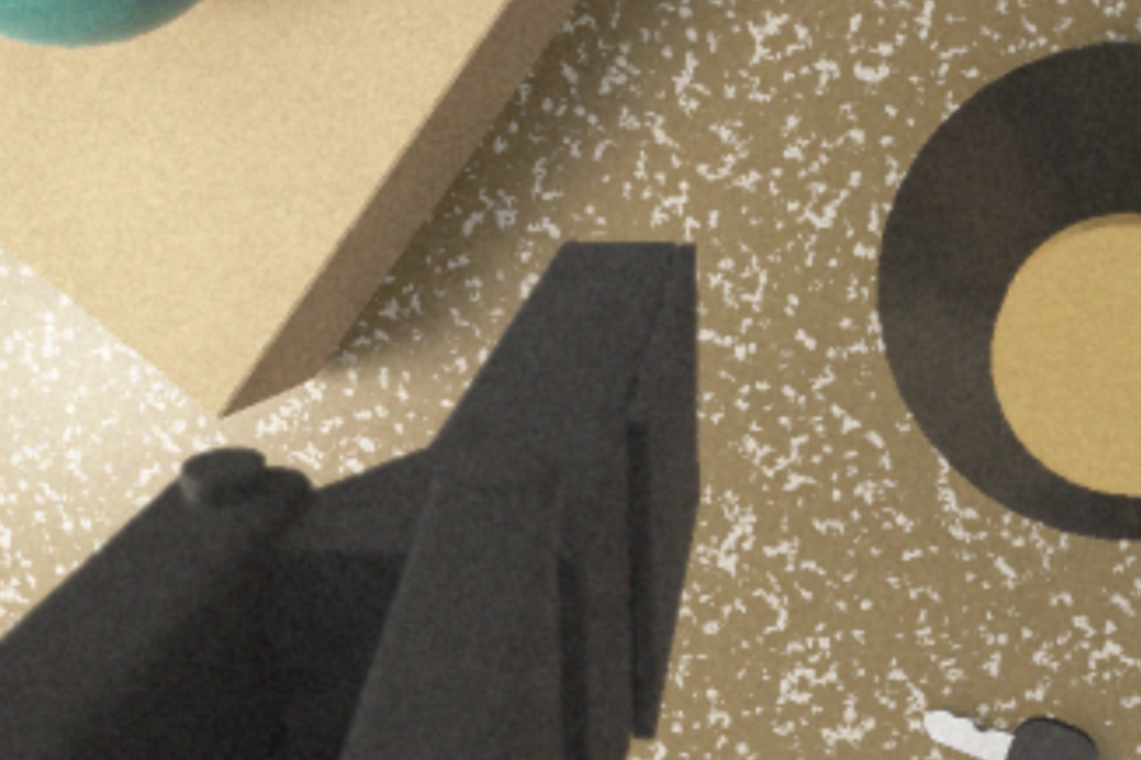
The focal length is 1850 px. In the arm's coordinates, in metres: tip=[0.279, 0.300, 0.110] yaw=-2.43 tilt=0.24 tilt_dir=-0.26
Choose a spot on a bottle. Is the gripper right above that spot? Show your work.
Bottle: pixel (1104, 299)
Spot straight below the gripper: (1019, 267)
Offset right in the image ≈ 0.010 m
Offset up in the image ≈ -0.001 m
Image right, in the arm's axes = (cos(yaw), sin(yaw)) = (cos(-2.43), sin(-2.43)) = (-0.757, -0.653)
Image up, in the arm's axes = (-sin(yaw), cos(yaw)) = (0.653, -0.757)
Move = offset right × image right + offset up × image up = 0.010 × (-0.757, -0.653) + (-0.001) × (0.653, -0.757) = (-0.008, -0.006) m
New position = tip + move = (0.279, 0.300) + (-0.008, -0.006) = (0.271, 0.294) m
Length of the move = √((-0.008)² + (-0.006)²) = 0.010 m
Lined up (within 0.02 m)? 0.010 < 0.02, so yes
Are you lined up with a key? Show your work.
Key: pixel (1027, 754)
Spot straight below the gripper: (1019, 267)
Offset right in the image ≈ -0.005 m
Offset up in the image ≈ -0.120 m
Image right, in the arm's axes = (cos(yaw), sin(yaw)) = (cos(-2.43), sin(-2.43)) = (-0.757, -0.653)
Image up, in the arm's axes = (-sin(yaw), cos(yaw)) = (0.653, -0.757)
Move = offset right × image right + offset up × image up = -0.005 × (-0.757, -0.653) + (-0.120) × (0.653, -0.757) = (-0.075, 0.094) m
New position = tip + move = (0.279, 0.300) + (-0.075, 0.094) = (0.204, 0.394) m
Length of the move = √((-0.075)² + 0.094²) = 0.120 m
Lined up (within 0.02 m)? 0.120 ≥ 0.02, so no
